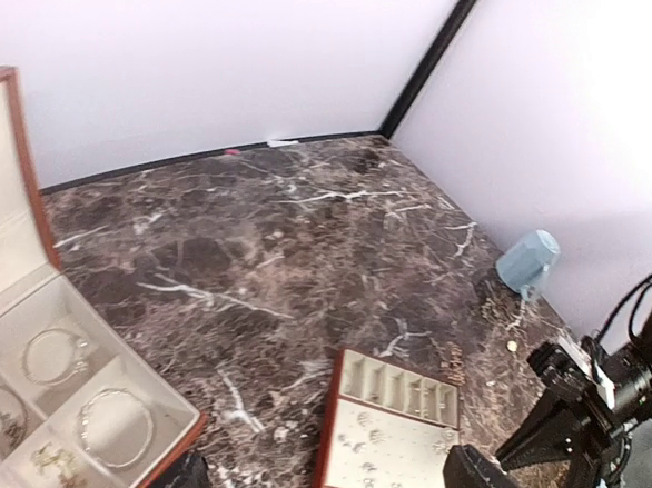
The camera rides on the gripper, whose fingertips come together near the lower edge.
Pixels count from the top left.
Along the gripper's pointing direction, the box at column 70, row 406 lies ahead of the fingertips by eleven centimetres.
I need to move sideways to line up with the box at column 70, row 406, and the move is twenty centimetres to the left.
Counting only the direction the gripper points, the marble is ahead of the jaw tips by thirty-four centimetres.
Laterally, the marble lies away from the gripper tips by nine centimetres to the left.
